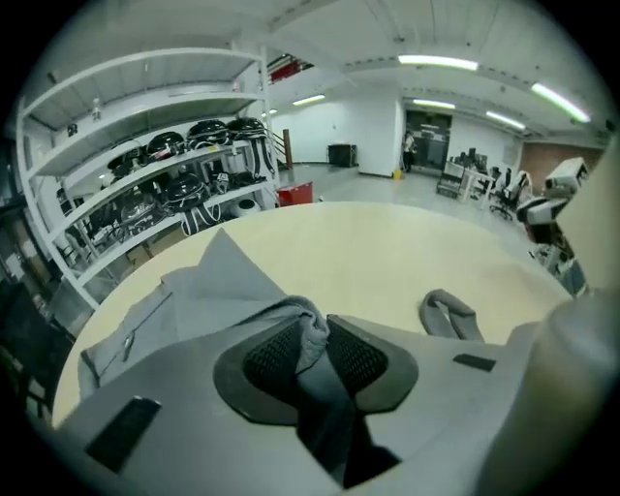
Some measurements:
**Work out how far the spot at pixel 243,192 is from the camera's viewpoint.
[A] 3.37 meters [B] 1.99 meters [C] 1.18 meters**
[C]

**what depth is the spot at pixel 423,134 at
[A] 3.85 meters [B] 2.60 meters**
[A]

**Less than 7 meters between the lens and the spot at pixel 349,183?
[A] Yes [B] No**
[A]

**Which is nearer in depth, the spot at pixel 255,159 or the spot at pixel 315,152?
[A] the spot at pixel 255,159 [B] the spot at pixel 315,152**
[A]

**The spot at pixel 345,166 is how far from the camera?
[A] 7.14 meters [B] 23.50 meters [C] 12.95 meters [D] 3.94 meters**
[D]

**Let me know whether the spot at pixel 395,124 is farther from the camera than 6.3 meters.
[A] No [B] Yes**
[A]

